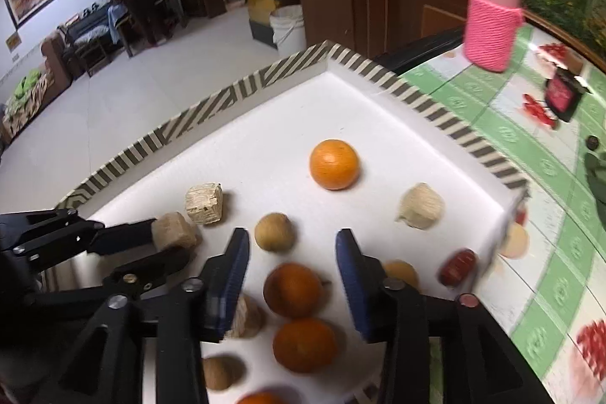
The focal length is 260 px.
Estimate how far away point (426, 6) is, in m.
0.938
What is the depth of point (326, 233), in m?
0.163
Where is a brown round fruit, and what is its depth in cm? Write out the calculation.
Location: (275, 231)
Edge pixels: (275, 212), (275, 252)
Apparent size = 252 − 212 = 40 px
True size ≈ 2.4 cm
Distance from the camera = focal length × true size / apparent size = 260 × 2.4 / 40 = 15.6 cm
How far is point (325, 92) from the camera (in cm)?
24.2
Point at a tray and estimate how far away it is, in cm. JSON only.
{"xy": [373, 114], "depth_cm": 22.0}
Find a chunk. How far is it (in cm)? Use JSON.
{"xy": [171, 236], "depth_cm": 14.7}
